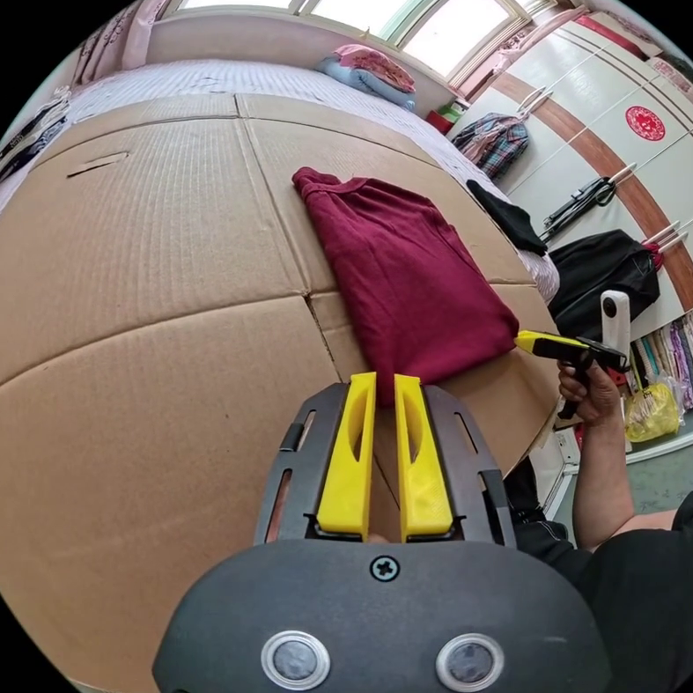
pixel column 472, row 320 depth from viewpoint ... 348 mm
pixel column 387, row 303 camera depth ... 306 mm
farther one between pixel column 445, row 160 and pixel column 210, row 389 ... pixel column 445, row 160
distance from camera to pixel column 479, row 338 ... 341 mm
sensor-to-pixel column 263, row 346 distance ... 235 mm
pixel column 498, row 416 distance from lens ... 338 mm
